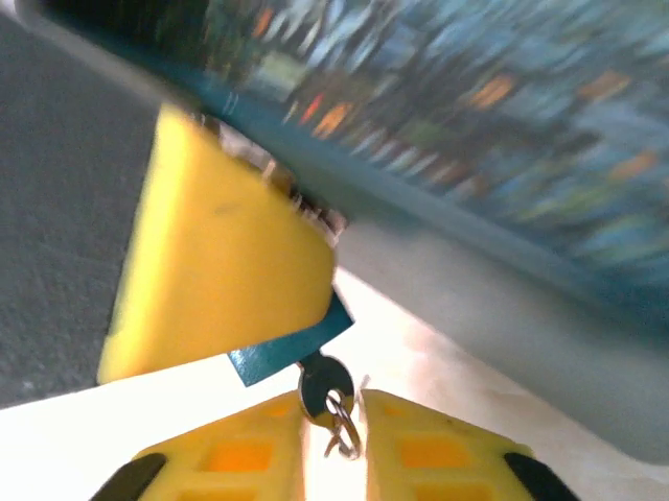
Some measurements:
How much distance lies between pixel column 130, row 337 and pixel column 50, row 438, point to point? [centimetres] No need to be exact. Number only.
21
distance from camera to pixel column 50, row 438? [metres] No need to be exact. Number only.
0.20
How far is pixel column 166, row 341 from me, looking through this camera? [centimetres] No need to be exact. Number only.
5
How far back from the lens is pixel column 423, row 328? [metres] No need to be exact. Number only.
0.14
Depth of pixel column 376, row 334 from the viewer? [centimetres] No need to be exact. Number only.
14
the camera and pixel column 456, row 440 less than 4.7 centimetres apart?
no
